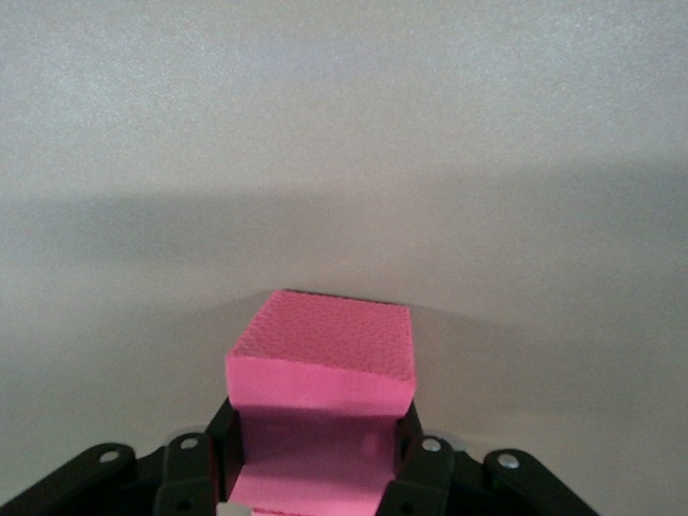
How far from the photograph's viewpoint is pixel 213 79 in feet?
0.54

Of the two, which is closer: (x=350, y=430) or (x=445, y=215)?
(x=350, y=430)

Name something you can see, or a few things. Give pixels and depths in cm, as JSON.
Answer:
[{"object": "pink block", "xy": [324, 346], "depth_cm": 14.1}]

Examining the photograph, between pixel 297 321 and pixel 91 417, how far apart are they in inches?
5.74

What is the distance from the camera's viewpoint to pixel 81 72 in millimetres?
167

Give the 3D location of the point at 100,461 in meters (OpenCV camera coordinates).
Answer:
(-0.062, 0.050, 0.104)

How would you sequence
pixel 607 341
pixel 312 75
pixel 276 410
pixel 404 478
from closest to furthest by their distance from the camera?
pixel 404 478 < pixel 276 410 < pixel 312 75 < pixel 607 341

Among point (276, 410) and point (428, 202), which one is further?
point (428, 202)

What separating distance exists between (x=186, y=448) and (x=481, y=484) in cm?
7.8

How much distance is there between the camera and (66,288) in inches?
7.78

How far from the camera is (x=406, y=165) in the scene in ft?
0.55

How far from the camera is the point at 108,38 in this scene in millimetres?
163

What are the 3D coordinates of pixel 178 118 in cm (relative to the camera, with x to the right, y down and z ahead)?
(-6.9, -5.9, 16.9)

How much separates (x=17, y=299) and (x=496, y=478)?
0.22 m

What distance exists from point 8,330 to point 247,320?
0.411 feet

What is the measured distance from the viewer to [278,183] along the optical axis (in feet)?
0.57

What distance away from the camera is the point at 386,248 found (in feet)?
0.58

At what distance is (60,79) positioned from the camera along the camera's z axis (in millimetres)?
169
